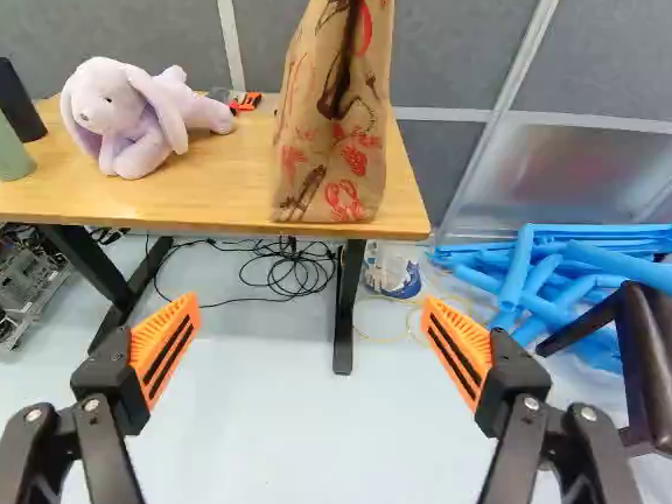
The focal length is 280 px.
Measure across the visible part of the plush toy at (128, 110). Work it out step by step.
True size ≈ 24.4 cm
Edges: (74, 139), (184, 82)
Size in the image = sqrt((184 - 74)^2 + (139 - 82)^2) = 124 px
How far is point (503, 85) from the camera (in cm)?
87.2
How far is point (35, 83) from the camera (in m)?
0.962
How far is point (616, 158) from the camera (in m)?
1.033
